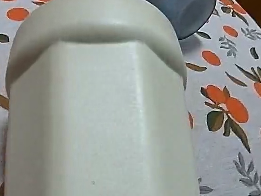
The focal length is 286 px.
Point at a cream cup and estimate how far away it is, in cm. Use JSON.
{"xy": [102, 189], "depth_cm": 8.0}
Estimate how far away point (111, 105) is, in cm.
9.2
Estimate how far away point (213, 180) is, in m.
0.18
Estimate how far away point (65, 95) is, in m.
0.09
